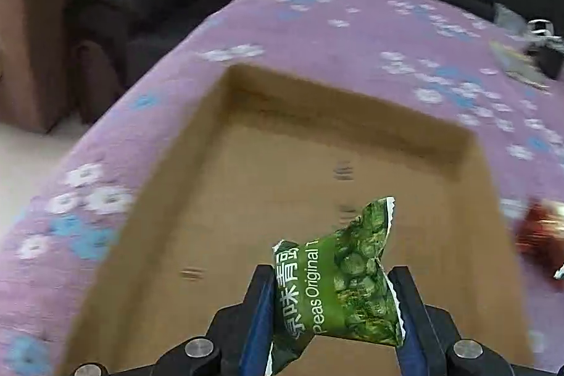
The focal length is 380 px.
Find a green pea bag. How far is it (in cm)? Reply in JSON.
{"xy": [334, 287], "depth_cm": 10.6}
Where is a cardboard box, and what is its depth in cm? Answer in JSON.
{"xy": [276, 156], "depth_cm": 26.6}
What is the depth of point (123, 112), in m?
0.258
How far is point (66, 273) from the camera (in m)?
0.159
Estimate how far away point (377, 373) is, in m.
0.172
